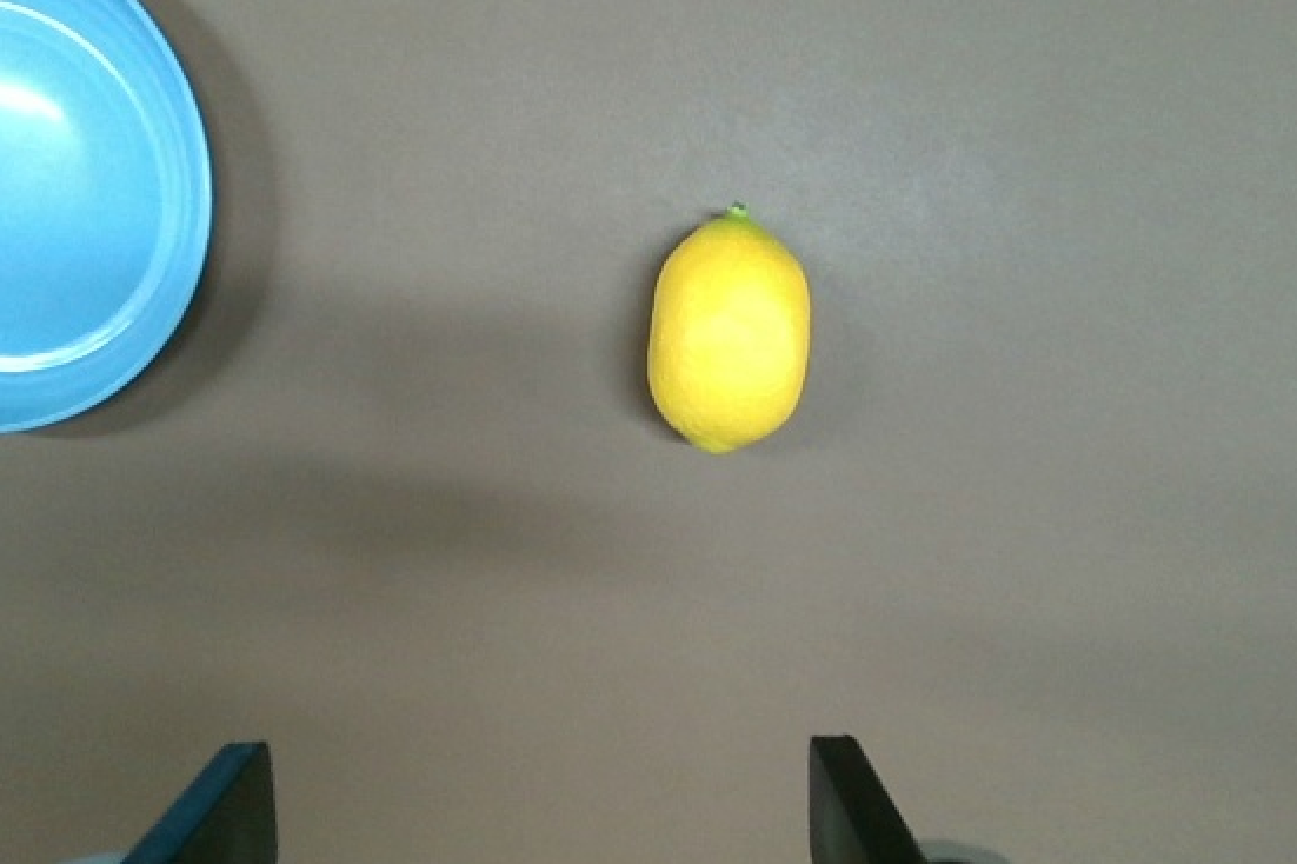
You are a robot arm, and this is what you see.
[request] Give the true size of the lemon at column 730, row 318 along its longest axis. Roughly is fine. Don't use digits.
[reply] nine centimetres
